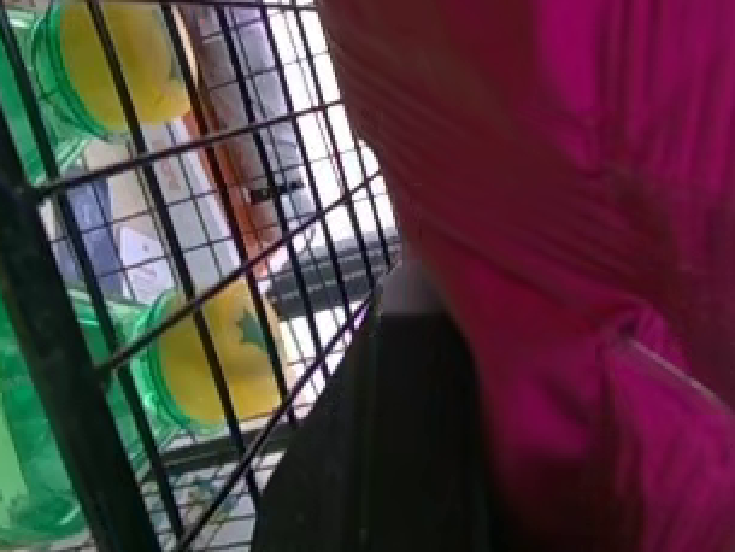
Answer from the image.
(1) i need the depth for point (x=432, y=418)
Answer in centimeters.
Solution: 6.6 cm
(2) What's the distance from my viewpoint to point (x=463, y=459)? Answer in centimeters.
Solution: 6.5 cm
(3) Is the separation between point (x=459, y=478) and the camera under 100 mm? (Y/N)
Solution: Y
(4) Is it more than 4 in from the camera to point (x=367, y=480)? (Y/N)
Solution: N
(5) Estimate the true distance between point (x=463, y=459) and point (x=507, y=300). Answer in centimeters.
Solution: 1.1 cm
